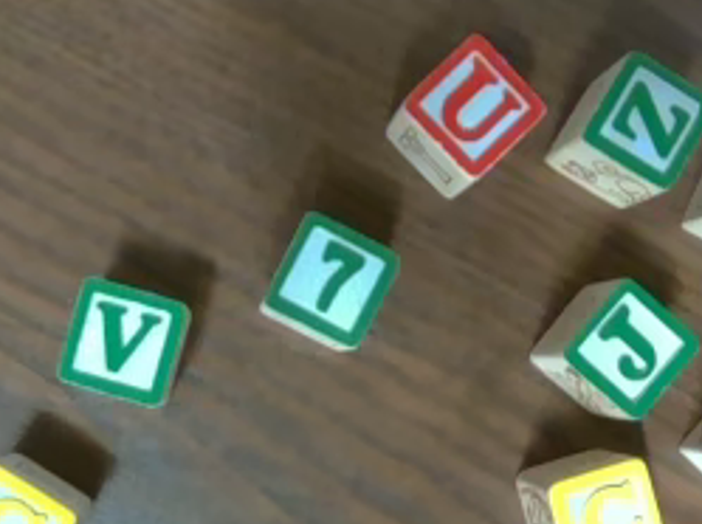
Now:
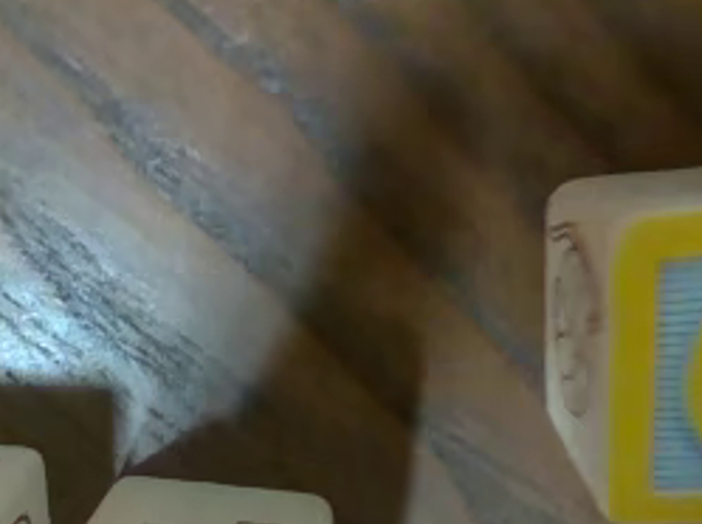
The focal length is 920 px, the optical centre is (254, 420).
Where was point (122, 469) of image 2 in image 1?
out of view
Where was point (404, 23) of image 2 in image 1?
[450, 430]
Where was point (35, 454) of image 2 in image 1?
out of view
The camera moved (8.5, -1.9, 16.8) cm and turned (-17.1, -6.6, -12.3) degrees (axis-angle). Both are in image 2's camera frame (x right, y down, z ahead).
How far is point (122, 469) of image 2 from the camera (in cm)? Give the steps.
In image 1: out of view, so can't triangulate
Depth by eye ≈ 12.6 cm
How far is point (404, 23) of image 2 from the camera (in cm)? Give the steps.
In image 1: (450, 430)
Lens distortion: small
With the camera's turn undone = (450, 430) rotated by (17.1, 6.6, 12.3) degrees = (597, 203)
Parallax in x = 597 − 404 = 193 px
Pixels from centre = 597 − 254 = 343 px
Depth = (focal length × move right − pixels from centre × move ahead) / parallax = (920 × 8.5 − 343 × 16.8) / 193 = (7820 − 5762.4) / 193 = 2057.6 / 193 = 10.7 cm
